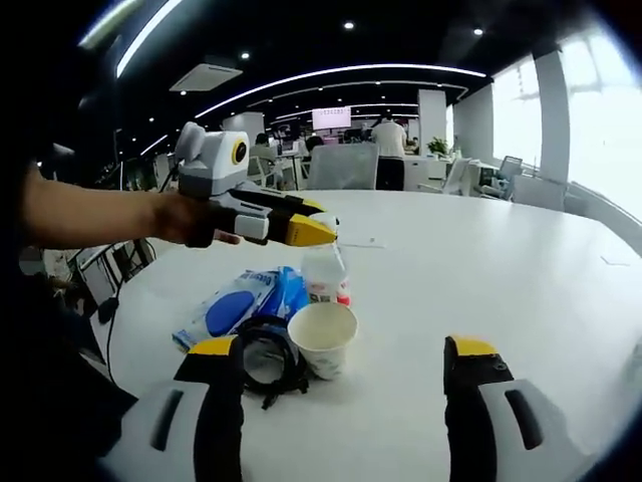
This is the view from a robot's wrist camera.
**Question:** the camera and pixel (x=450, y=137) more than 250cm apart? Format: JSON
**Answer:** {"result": true}

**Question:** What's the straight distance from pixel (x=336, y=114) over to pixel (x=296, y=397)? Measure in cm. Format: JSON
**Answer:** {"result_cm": 345.1}

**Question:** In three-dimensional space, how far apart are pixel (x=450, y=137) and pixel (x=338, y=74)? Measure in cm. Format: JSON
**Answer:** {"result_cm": 319.6}

